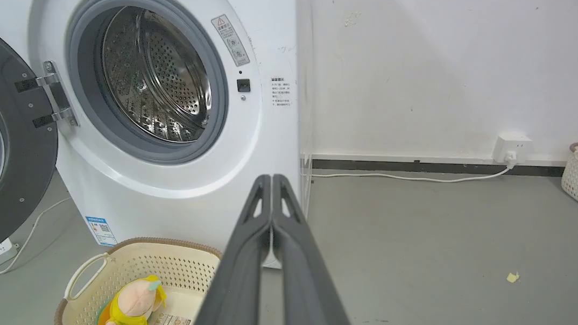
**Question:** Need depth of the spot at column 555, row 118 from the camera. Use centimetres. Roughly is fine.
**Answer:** ~89 centimeters.

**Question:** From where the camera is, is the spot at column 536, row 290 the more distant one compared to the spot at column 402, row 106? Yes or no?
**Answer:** No.

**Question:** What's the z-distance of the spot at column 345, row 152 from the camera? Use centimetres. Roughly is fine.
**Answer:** ~106 centimeters.

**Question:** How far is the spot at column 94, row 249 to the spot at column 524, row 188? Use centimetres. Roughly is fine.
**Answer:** ~143 centimeters.

